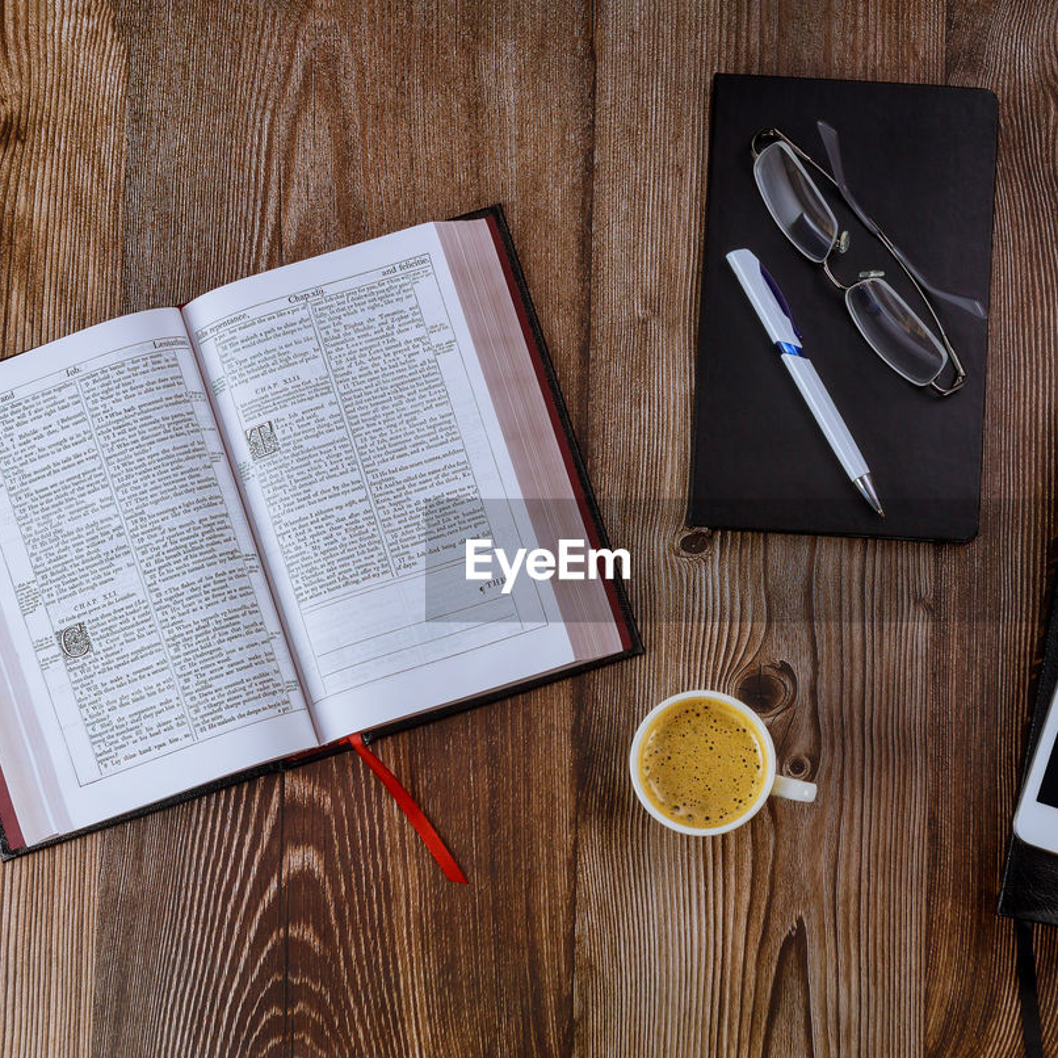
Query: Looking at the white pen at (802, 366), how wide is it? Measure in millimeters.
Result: 10 mm
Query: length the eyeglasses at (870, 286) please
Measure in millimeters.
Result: 148 mm
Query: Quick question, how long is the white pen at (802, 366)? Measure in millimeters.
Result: 137 mm
